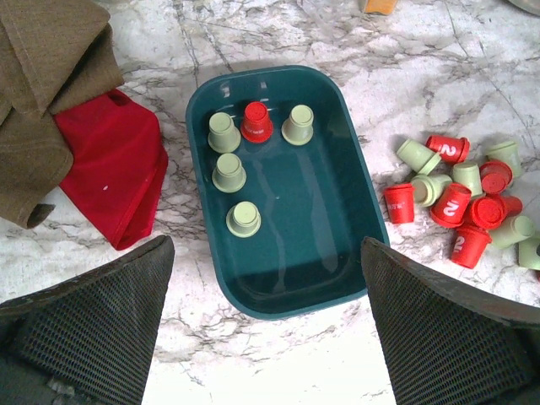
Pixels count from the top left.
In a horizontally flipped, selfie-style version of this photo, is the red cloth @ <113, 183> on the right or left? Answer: Right
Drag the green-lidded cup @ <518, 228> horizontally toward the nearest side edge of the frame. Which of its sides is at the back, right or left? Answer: Left
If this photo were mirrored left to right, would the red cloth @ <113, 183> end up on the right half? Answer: Yes
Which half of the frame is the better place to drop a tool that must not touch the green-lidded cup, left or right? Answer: Left
